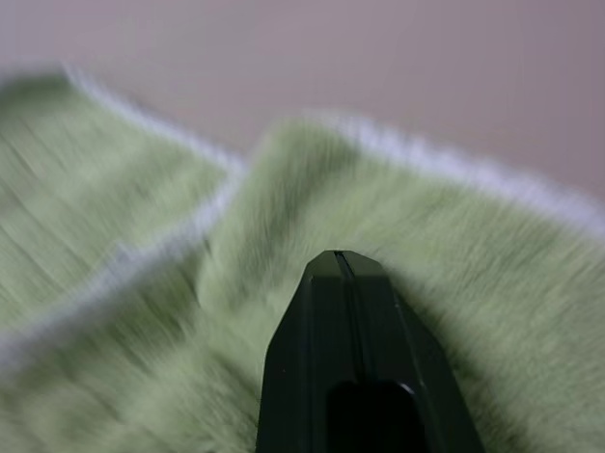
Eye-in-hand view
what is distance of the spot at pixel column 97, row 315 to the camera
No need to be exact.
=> 9cm
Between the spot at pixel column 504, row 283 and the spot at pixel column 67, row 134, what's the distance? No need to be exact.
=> 16cm
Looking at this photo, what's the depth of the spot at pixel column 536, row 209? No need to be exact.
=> 8cm
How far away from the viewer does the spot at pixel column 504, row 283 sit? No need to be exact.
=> 8cm
